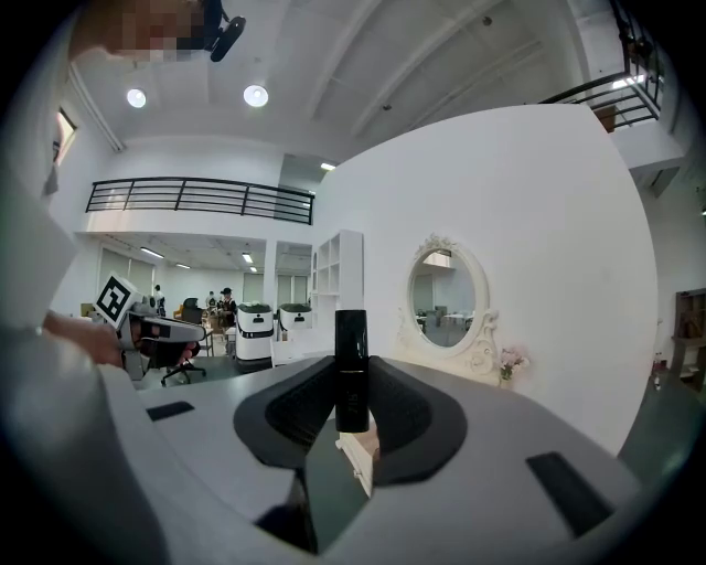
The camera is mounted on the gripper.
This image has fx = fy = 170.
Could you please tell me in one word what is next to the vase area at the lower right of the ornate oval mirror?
Flowers
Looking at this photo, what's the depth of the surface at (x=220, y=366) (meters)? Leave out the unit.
2.08
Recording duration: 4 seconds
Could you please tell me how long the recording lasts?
The recording lasts 4 seconds.
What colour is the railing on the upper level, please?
Black
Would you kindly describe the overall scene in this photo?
The photo is a wide fisheye view of a bright indoor space with white walls, a high ceiling and an upper level with railings. A gripper is in the foreground with a small upright object between its dark fingers, and an ornate oval mirror stands behind it. In the background on the left there are people, office-style seating and some rounded machines.
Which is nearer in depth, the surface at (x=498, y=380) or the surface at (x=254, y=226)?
surface at (x=498, y=380)
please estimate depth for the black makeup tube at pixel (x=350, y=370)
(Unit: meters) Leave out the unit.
0.10
